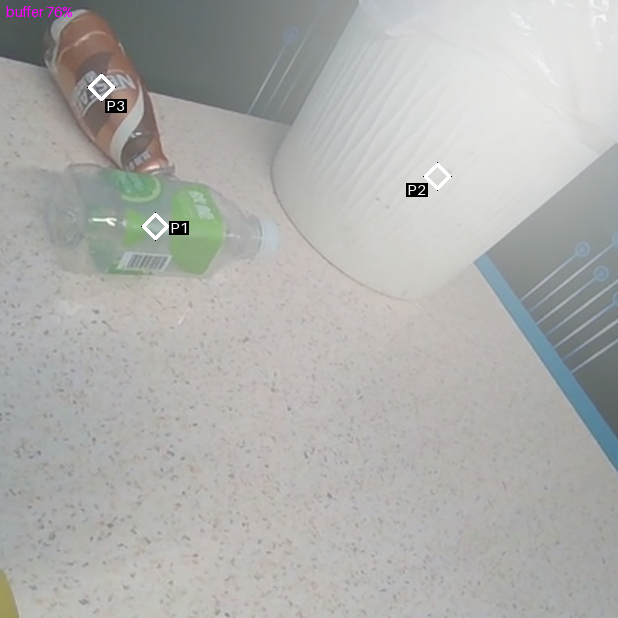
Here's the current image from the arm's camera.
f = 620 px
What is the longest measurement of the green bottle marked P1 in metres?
0.161 meters
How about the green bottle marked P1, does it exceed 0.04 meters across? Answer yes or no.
yes
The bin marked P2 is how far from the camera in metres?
0.480 meters
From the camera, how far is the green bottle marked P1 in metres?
0.386 meters
